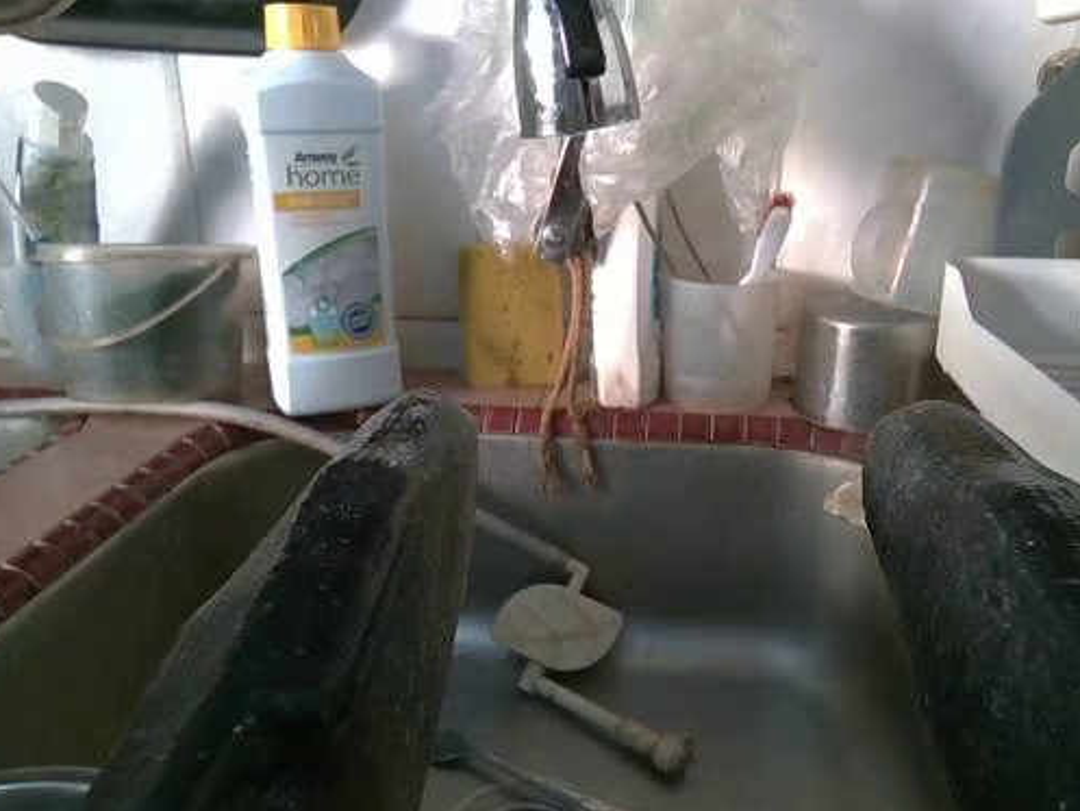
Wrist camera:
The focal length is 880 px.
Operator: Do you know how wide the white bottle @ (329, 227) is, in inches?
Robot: My estimate is 3 in.
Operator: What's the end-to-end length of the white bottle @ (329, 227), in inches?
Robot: Looks like 9 in.
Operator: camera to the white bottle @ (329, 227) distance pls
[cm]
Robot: Approximately 50 cm.
